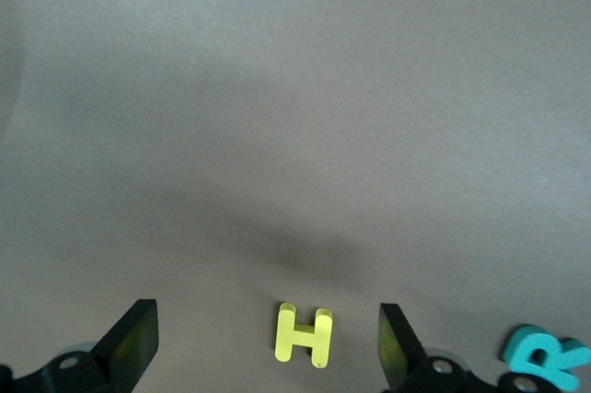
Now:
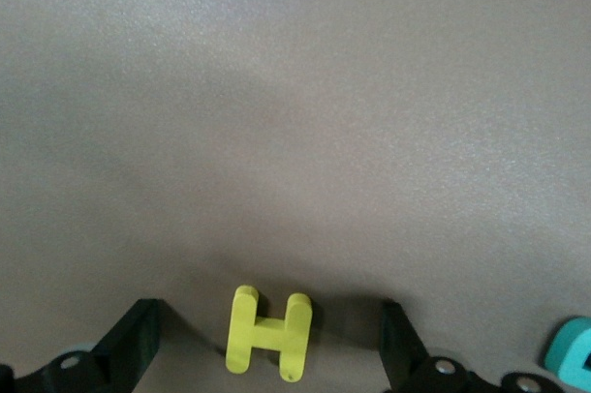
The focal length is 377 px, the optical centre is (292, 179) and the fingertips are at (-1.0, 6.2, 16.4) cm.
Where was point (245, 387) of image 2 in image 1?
[288, 370]
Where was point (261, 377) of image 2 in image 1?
[299, 364]
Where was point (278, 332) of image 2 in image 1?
[310, 335]
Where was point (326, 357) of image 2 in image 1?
[343, 351]
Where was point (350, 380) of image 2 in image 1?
[362, 367]
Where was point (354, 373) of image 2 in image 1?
[364, 361]
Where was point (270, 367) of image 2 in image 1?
[305, 357]
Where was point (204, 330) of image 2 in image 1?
[254, 325]
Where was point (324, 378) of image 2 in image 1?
[343, 366]
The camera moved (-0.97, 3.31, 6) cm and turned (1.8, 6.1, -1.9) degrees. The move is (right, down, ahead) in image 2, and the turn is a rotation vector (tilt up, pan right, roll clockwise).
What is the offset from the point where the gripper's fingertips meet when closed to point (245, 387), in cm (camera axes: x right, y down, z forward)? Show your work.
Same point in image 1: (288, 370)
Lens distortion: small
Without the rotation = (288, 370) rotated by (-1.8, -6.1, 1.9) degrees = (241, 386)
Parallax in x = 241 - 245 = -4 px, too small to triangulate
Depth ≈ 14.7 cm
Right of the camera = (x - centre x) × depth / focal length = (245 - 292) × 14.7 / 377 = -1.8 cm
Down from the camera = (y - centre y) × depth / focal length = (387 - 179) × 14.7 / 377 = 8.1 cm
From the fingertips = (right, down, depth) - fingertips = (-1.8, 8.1, 14.7) - (-1.0, 6.2, 16.4) = (-0.8, 1.9, -1.7) cm
If I closed now, would that point be between the fingertips? no
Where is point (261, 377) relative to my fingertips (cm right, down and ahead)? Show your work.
Same point in image 1: (299, 364)
Lens distortion: small
Without the rotation = (299, 364) rotated by (-1.8, -6.1, 1.9) degrees = (252, 379)
Parallax in x = 252 - 261 = -9 px, too small to triangulate
Depth ≈ 14.6 cm
Right of the camera = (x - centre x) × depth / focal length = (261 - 292) × 14.6 / 377 = -1.2 cm
Down from the camera = (y - centre y) × depth / focal length = (377 - 179) × 14.6 / 377 = 7.7 cm
From the fingertips = (right, down, depth) - fingertips = (-1.2, 7.7, 14.6) - (-1.0, 6.2, 16.4) = (-0.2, 1.5, -1.8) cm
If I closed now, would that point be between the fingertips? maybe
